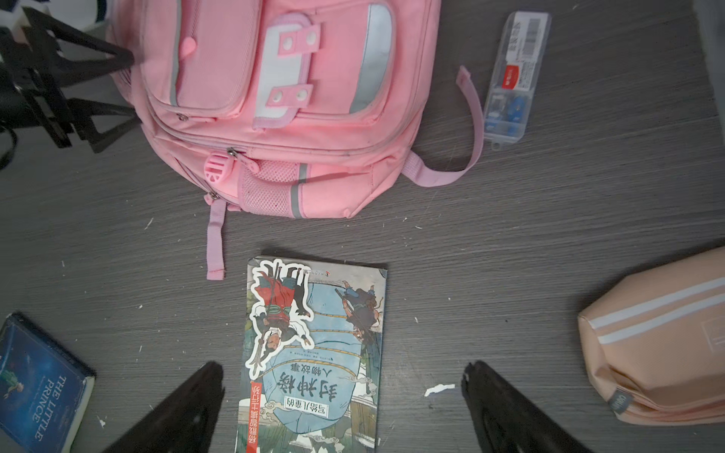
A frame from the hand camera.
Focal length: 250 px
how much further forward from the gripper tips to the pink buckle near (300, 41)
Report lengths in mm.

266 mm more.

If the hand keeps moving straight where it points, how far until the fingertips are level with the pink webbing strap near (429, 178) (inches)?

About 8.3 in along the axis.

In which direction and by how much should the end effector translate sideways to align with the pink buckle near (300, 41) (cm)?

Best guess: 4.6 cm left.

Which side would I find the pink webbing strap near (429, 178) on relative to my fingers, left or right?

I'm going with right.

